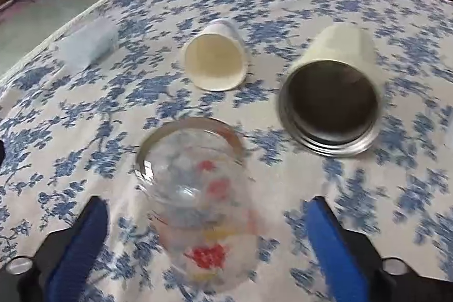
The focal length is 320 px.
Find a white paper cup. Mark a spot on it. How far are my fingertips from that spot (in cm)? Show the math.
Where the fingertips would meet: pixel (209, 207), depth ≈ 12.9 cm
White paper cup: pixel (215, 62), depth ≈ 34.7 cm
Ahead = object depth - fingertip depth = 34.7 - 12.9 = 21.8 cm
Right of the fingertips ≈ 0.9 cm
Down from the fingertips ≈ -10.0 cm
Total distance = √(ahead² + right² + down²) = √(21.8² + 0.9² + (-10.0)²) = 24.0 cm
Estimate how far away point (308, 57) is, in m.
0.234
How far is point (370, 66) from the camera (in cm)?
22.9
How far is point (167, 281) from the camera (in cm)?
20.0
